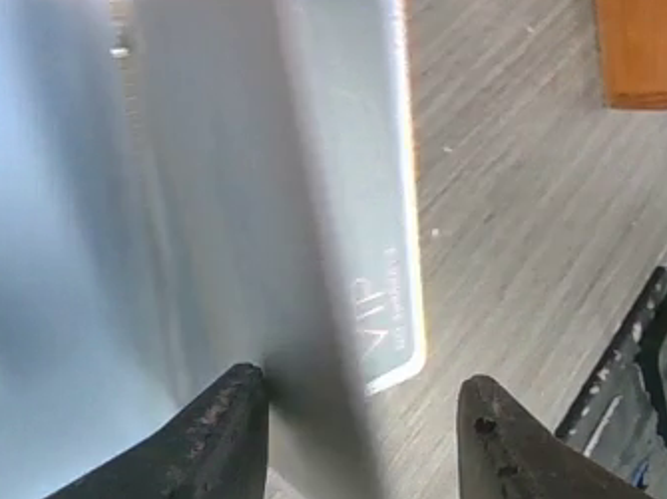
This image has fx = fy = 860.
nearest to cam (the raised leaf at 247,197|the spot at pixel 391,183): the raised leaf at 247,197
the spot at pixel 450,243 depth from viewpoint: 244 mm
spatial distance the raised leaf at 247,197 to the spot at pixel 391,183: 74 mm
which farther the spot at pixel 44,438 or the spot at pixel 329,140: the spot at pixel 329,140
camera-to-spot at pixel 532,430 distance: 109 mm
